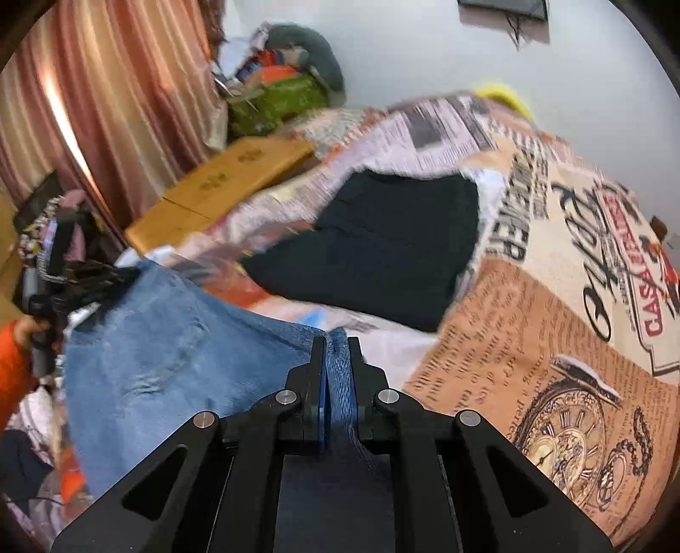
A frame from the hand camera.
**Question:** What's the as-the-crow-flies distance from the spot at pixel (x=542, y=375) to the printed bedspread located at (x=531, y=340)? (in centimeters)
**Answer:** 3.0 cm

**Question:** For this image, is the camera closer to the printed bedspread located at (x=531, y=340) or not, when compared with the spot at pixel (x=479, y=209)? Reply YES or NO.
**Answer:** YES

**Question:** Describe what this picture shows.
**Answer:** A black gripper holds a piece of blue denim over a bed with a printed cover, where a dark folded cloth also lies, with striped curtains and a pale wall behind.

**Question:** depth of the spot at pixel (x=485, y=284)
(in centimeters)
**Answer:** 19.4 cm

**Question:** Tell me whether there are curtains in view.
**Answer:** Yes, there are.

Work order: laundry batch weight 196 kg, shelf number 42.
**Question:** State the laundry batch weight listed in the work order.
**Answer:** 196 kg

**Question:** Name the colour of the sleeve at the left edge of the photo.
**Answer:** Orange

**Question:** Which lies at the greater depth: the spot at pixel (x=542, y=375) or the spot at pixel (x=410, y=141)?
**Answer:** the spot at pixel (x=410, y=141)

